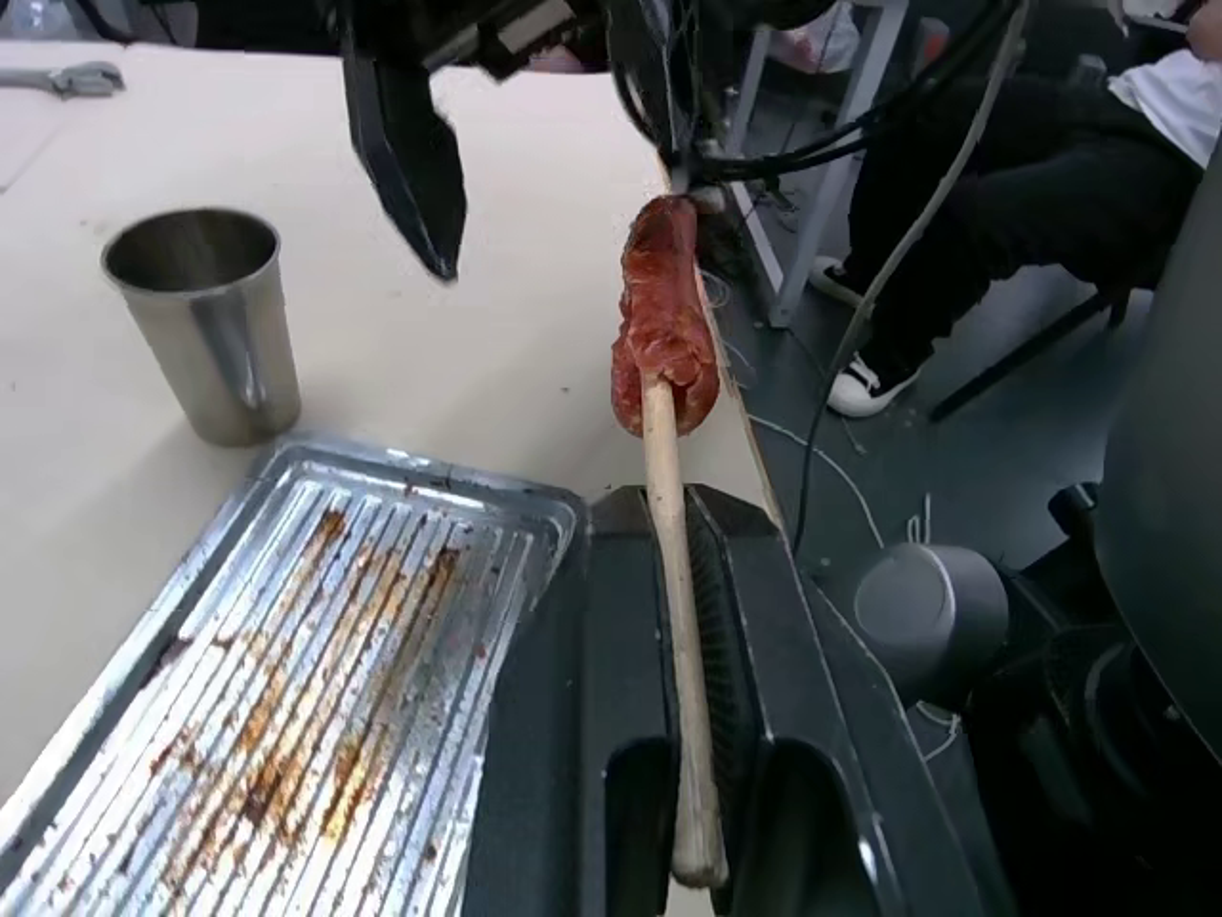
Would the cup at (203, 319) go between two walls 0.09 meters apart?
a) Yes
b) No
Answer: a
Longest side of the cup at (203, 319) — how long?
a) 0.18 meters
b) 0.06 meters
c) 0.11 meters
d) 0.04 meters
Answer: c
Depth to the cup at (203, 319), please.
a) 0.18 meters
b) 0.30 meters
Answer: b
